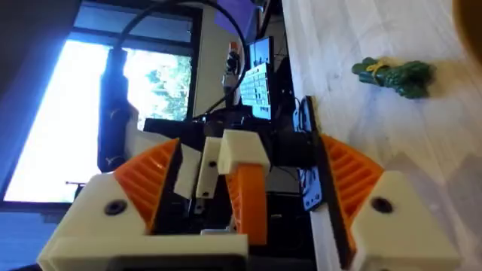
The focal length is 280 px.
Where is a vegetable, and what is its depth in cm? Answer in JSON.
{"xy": [392, 75], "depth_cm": 25.7}
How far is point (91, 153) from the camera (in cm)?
222.7
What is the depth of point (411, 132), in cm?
26.4
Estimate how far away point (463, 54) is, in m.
0.22
